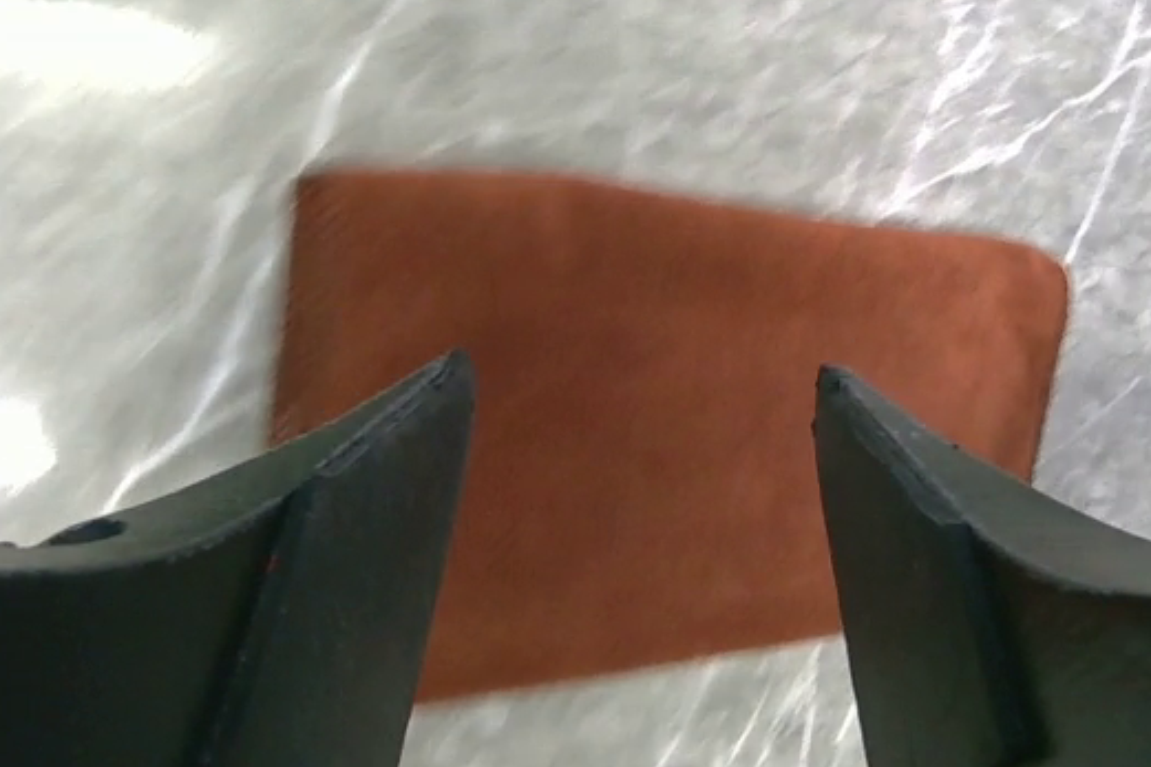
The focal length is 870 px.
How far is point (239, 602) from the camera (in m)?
0.072
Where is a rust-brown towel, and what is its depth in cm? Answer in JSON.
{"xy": [646, 337], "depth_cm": 27.6}
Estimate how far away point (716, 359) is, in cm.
28.9
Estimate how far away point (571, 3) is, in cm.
25.9
